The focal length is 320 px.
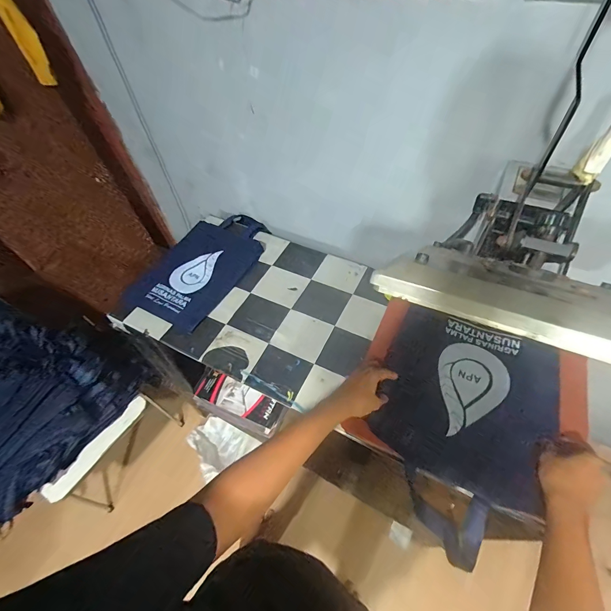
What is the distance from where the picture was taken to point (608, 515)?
1.283 m

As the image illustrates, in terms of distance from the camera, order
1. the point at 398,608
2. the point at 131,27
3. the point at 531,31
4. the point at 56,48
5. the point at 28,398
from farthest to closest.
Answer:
the point at 56,48, the point at 398,608, the point at 131,27, the point at 28,398, the point at 531,31

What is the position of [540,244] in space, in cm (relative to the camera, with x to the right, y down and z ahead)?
(34.3, -8.9, 46.5)

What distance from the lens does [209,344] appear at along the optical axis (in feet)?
2.871

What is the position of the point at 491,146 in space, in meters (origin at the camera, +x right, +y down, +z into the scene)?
(0.425, -0.365, 0.733)

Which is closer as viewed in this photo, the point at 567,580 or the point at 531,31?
the point at 567,580

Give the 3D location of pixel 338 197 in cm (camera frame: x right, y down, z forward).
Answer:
(12.1, -39.6, 118.1)

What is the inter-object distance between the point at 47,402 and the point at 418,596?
1432 millimetres

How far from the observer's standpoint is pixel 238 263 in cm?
106.7

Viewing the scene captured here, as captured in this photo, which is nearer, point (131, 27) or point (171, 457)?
point (131, 27)

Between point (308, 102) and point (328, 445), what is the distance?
3.760ft

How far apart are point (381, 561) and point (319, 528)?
26.2cm

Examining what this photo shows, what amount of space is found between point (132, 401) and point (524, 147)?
1.362 meters

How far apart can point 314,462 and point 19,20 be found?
6.239ft

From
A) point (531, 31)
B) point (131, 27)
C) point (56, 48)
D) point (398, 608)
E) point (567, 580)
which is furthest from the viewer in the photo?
point (56, 48)

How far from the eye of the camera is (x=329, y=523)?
4.225ft

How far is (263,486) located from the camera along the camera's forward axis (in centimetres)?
41.0

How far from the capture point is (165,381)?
4.366ft

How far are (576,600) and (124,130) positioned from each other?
167.0cm

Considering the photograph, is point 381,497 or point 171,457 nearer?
point 381,497

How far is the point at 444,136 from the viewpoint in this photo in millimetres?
807

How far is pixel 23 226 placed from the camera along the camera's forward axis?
49.70 inches

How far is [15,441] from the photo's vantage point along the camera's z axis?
88.2cm
